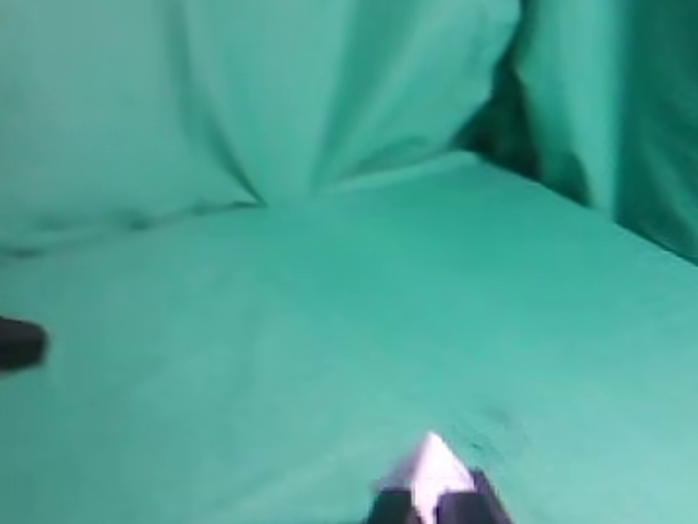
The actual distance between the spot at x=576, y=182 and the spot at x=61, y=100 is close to 54.9 cm.
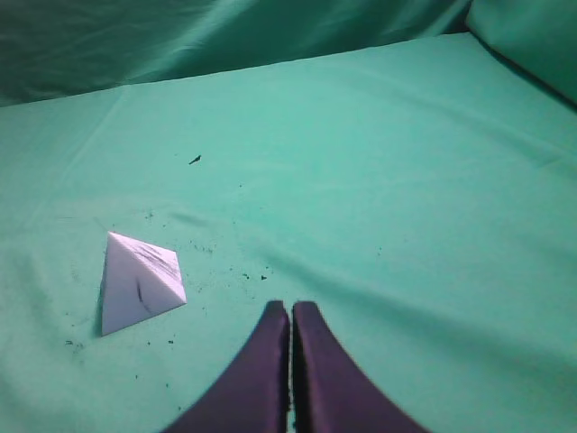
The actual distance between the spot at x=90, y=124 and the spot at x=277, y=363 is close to 62.0 cm.
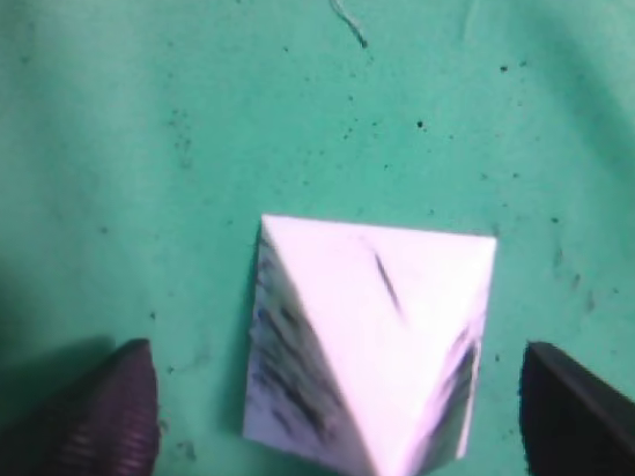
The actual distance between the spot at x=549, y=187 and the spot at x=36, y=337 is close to 13.9 cm.
